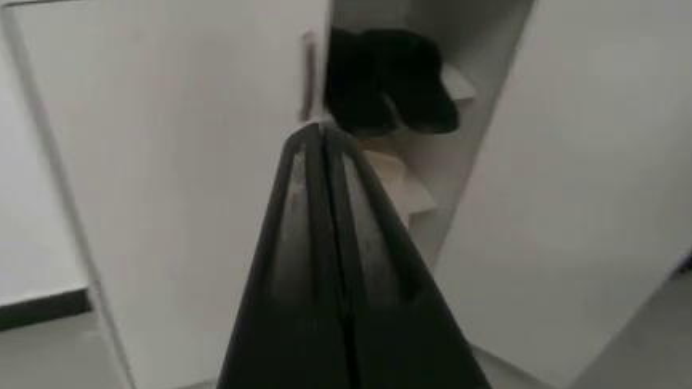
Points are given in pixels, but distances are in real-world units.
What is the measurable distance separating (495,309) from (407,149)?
0.31 metres

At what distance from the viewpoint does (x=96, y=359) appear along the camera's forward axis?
3.341ft

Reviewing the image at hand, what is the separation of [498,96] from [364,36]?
0.721ft

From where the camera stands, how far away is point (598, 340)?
0.84 metres

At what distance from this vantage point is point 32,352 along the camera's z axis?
1.00 meters

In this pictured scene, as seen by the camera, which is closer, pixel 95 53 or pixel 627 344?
pixel 95 53

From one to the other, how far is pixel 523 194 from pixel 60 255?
2.687 ft

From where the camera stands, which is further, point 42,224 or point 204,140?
point 42,224

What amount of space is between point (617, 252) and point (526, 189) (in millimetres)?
137

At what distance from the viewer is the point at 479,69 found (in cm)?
73.3

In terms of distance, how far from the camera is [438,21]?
803 millimetres

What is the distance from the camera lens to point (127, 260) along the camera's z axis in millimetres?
581

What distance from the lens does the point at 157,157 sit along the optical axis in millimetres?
503

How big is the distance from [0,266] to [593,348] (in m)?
1.02

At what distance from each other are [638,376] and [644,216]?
0.67 meters

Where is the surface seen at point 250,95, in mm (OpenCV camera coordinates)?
(-94, -97, 498)

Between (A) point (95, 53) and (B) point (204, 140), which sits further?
(B) point (204, 140)

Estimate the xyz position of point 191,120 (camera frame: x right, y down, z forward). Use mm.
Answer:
(-150, -71, 491)

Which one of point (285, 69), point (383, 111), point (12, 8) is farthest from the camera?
point (383, 111)

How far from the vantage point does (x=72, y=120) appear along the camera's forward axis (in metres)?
0.44

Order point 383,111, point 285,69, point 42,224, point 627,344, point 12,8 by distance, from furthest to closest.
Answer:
point 627,344
point 42,224
point 383,111
point 285,69
point 12,8

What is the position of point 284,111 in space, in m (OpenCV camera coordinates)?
(-0.064, -0.085, 0.529)

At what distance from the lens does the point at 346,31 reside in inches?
33.19
